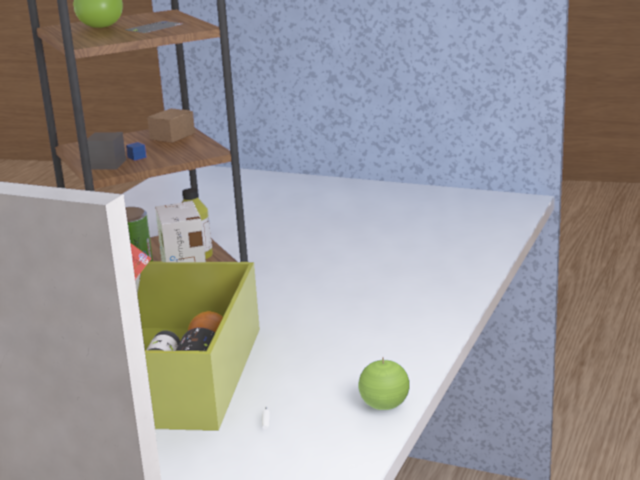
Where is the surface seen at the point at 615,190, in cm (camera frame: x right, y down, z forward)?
(121.7, -20.4, 425.7)

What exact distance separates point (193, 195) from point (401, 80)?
582 mm

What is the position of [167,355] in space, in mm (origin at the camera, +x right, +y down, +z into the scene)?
(-203, 154, 1377)

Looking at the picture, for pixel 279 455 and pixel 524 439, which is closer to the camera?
pixel 279 455

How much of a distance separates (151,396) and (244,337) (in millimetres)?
212

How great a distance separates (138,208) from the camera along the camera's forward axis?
1889 millimetres

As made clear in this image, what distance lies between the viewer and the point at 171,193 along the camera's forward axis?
2.329 meters

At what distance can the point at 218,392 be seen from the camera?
1.411 metres

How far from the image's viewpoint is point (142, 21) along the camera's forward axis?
182.5 centimetres

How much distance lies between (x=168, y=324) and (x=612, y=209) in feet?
9.052

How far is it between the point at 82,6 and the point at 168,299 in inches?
20.46

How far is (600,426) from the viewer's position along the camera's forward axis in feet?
8.747

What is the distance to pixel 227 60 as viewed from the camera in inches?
68.36

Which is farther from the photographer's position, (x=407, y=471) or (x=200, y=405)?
(x=407, y=471)

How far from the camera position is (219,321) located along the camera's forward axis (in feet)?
5.216

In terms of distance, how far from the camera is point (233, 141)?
1790mm

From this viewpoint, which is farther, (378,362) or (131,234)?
(131,234)
